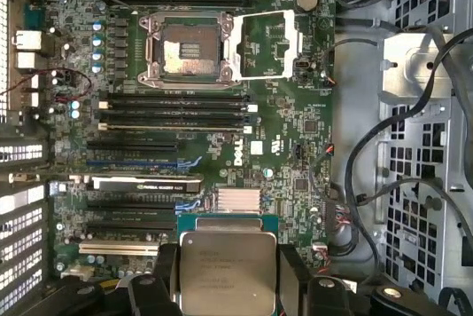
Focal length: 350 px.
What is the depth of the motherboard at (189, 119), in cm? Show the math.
Physical size ≈ 29.5 cm
Endpoints: (38, 119), (331, 119)
Size in the image = 331 − 38 = 293 px
Depth = focal length × physical size / size in the image = 350 × 29.5 / 293 = 35.2 cm
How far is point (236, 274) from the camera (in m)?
0.155
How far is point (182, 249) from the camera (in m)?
0.156
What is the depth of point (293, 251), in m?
0.150
